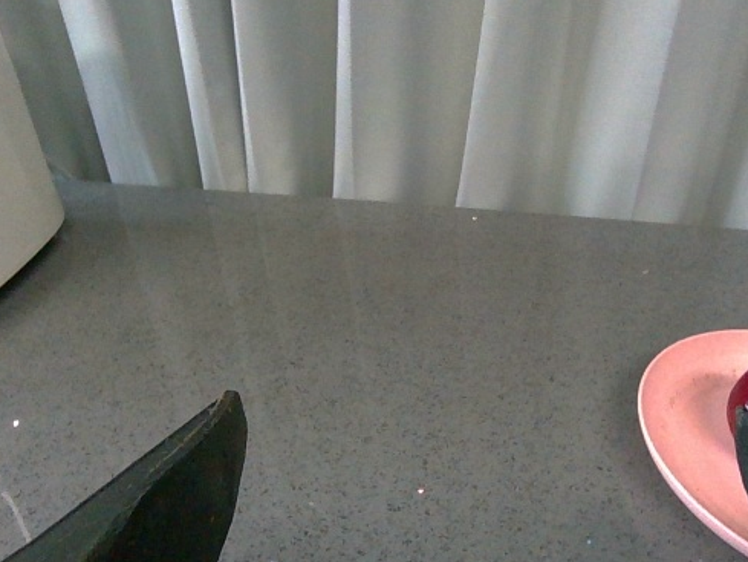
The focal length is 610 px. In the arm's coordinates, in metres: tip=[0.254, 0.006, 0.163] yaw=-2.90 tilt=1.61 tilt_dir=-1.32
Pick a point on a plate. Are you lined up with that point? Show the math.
Plate: pixel (690, 379)
Going straight down, the gripper lands: below the picture
Gap right in the picture ≈ 0.196 m
Gap up in the picture ≈ 0.299 m
Picture right, in the arm's axes = (cos(yaw), sin(yaw)) = (cos(-2.90), sin(-2.90)) = (-0.971, -0.239)
Picture up, in the arm's axes = (-sin(yaw), cos(yaw)) = (0.239, -0.971)
Move = gap right × picture right + gap up × picture up = 0.196 × (-0.971, -0.239) + 0.299 × (0.239, -0.971) = (-0.119, -0.337) m
New position = tip + move = (0.254, 0.006) + (-0.119, -0.337) = (0.135, -0.331) m
Distance to move = √((-0.119)² + (-0.337)²) = 0.357 m
Lined up (within 0.02 m)? 0.357 ≥ 0.02, so no
